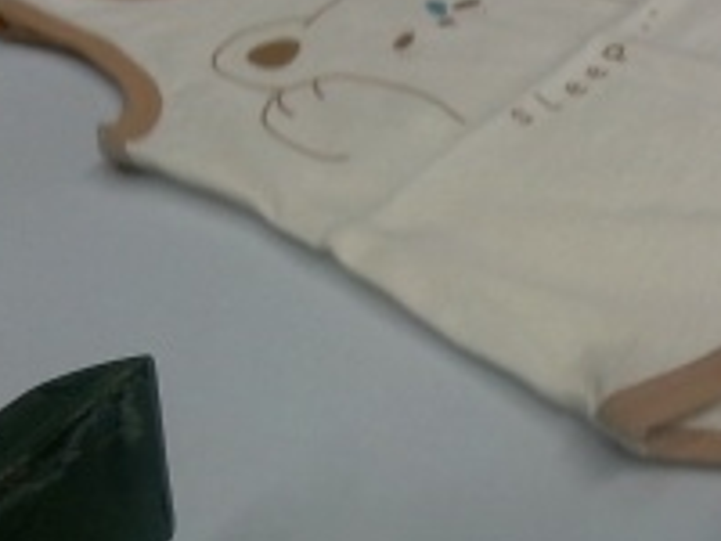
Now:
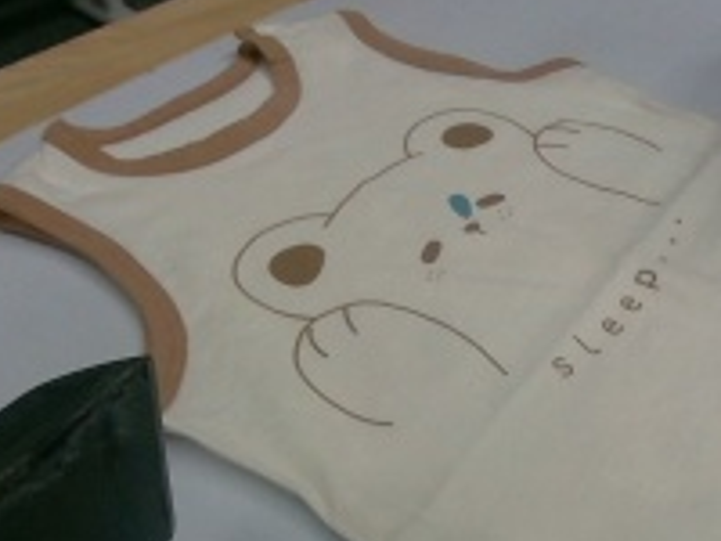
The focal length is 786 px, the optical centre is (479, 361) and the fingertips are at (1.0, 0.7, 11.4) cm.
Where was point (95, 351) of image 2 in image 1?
[77, 117]
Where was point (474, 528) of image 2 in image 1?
[415, 226]
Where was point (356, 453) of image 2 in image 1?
[309, 177]
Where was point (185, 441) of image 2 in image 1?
[150, 174]
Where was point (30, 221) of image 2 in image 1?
[30, 28]
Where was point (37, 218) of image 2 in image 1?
[37, 25]
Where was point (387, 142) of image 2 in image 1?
out of view
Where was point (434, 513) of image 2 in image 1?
[377, 217]
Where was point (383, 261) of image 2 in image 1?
[356, 48]
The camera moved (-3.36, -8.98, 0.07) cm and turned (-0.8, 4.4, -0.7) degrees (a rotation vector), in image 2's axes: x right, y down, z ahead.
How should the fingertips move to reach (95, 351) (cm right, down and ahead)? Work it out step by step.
In image 1: (77, 117)
Lens distortion: small
With the camera's turn undone = (77, 117) rotated by (0.8, -4.4, 0.7) degrees = (-1, 88)
Shift in y = 88 - 351 = -263 px
Pixels from centre = 88 - 361 = -273 px
Depth = (focal length × move down - pixels from centre × move ahead) / shift = (786 × (-8.98) - (-273) × 0.07) / (-263) = (-7058.28 - (-19.11)) / (-263) = -7039.17 / (-263) = 26.8 cm
Right of the camera = (x - centre x) × depth / focal length = (95 - 479) × 26.8 / 786 = -13.1 cm
Down from the camera = (y - centre y) × depth / focal length = (351 - 361) × 26.8 / 786 = -0.3 cm
From the fingertips = (right, down, depth) - fingertips = (-13.1, -0.3, 26.8) - (1.0, 0.7, 11.4) = (-14.1, -1.0, 15.4) cm
Would the fingertips close on that exact spot? no
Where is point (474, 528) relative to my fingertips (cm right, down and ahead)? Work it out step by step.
In image 1: (415, 226)
Lens distortion: small
With the camera's turn undone = (415, 226) rotated by (0.8, -4.4, 0.7) degrees = (355, 212)
Shift in y = 212 - 528 = -316 px
Pixels from centre = 212 - 361 = -149 px
Depth = (focal length × move down - pixels from centre × move ahead) / shift = (786 × (-8.98) - (-149) × 0.07) / (-316) = (-7058.28 - (-10.43)) / (-316) = -7047.85 / (-316) = 22.3 cm
Right of the camera = (x - centre x) × depth / focal length = (474 - 479) × 22.3 / 786 = -0.1 cm
Down from the camera = (y - centre y) × depth / focal length = (528 - 361) × 22.3 / 786 = 4.7 cm
From the fingertips = (right, down, depth) - fingertips = (-0.1, 4.7, 22.3) - (1.0, 0.7, 11.4) = (-1.1, 4.0, 10.9) cm
Would the fingertips close on that exact spot? no
